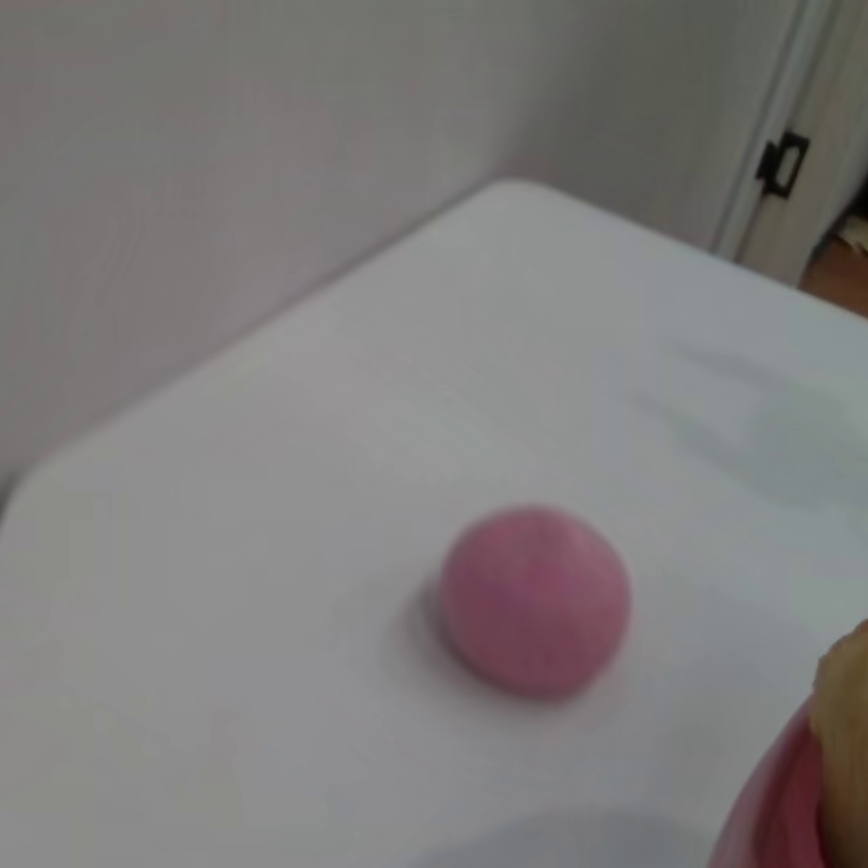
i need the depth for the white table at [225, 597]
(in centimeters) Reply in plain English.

It's about 38.8 cm away.

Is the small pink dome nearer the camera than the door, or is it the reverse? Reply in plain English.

The small pink dome is in front.

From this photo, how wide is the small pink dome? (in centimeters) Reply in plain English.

Roughly 6.5 cm.

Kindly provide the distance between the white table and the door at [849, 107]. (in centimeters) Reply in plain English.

The distance is about 195.1 cm.

